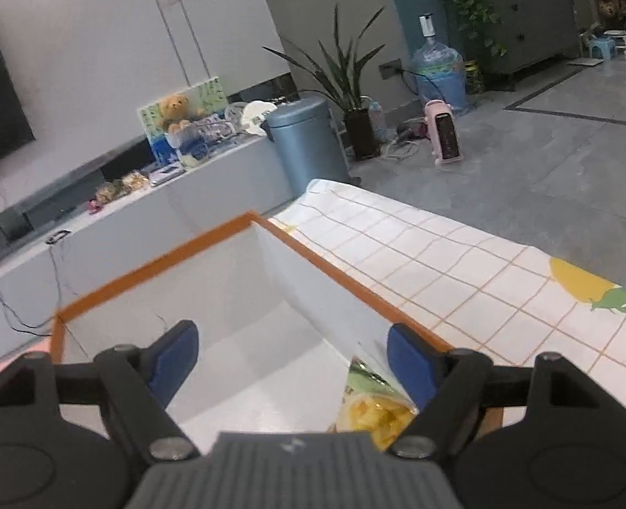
the open box at (168,265) vs the yellow snack bag at (372,412) closest:
The yellow snack bag
the spot at pixel (359,52) depth value:
196 cm
the spot at pixel (13,235) distance to camera:
146 cm
